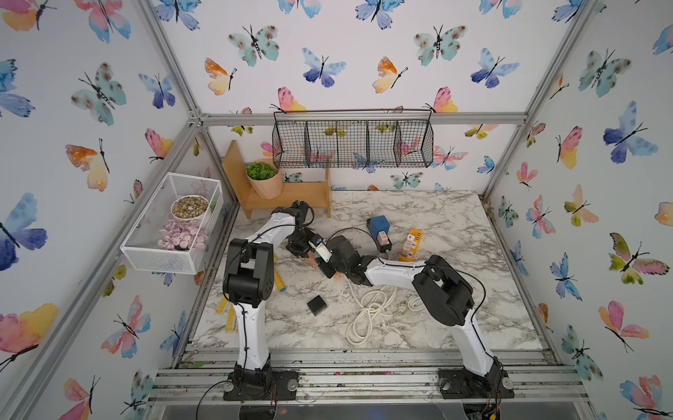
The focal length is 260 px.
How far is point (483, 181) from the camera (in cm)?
118.3
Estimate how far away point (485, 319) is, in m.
0.877
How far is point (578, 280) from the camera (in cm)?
76.8
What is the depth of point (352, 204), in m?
1.203
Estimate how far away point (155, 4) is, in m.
0.717
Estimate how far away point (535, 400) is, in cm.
73.8
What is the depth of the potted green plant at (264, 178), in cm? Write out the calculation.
True size ≈ 16.6 cm
Opposite edges: (264, 158), (264, 198)
Size in pixels = 198 − 158 = 40 px
Distance from the camera = focal length × true size ÷ size in pixels = 260 × 16.6 ÷ 40 = 107.9 cm
